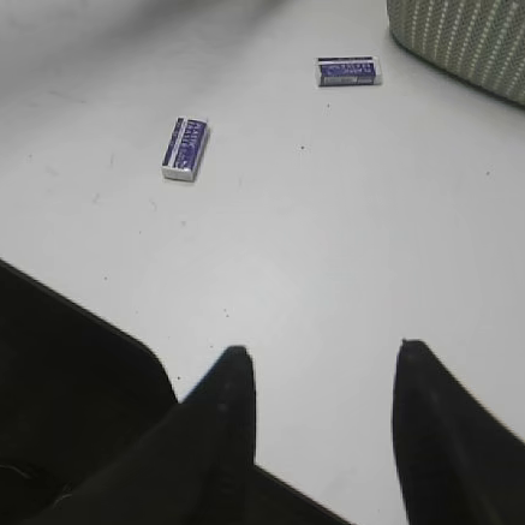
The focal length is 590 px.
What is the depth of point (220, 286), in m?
0.350
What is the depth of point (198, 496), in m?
0.069
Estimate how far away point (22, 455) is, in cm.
91.8
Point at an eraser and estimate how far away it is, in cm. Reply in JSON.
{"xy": [191, 132], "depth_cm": 39.0}
